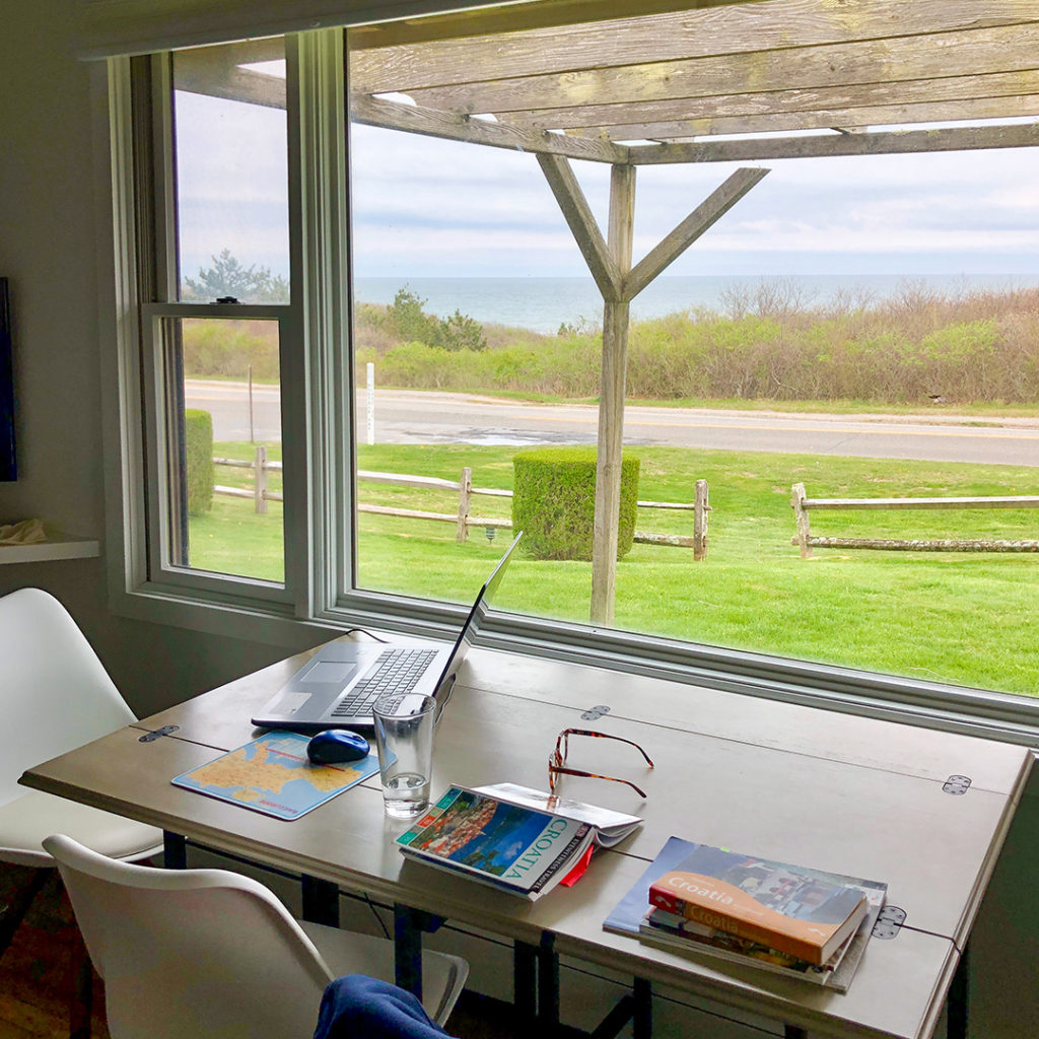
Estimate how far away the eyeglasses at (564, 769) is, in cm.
149.3
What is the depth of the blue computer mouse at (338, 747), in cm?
154.9
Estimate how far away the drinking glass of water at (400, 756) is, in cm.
141.0
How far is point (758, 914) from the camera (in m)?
1.100
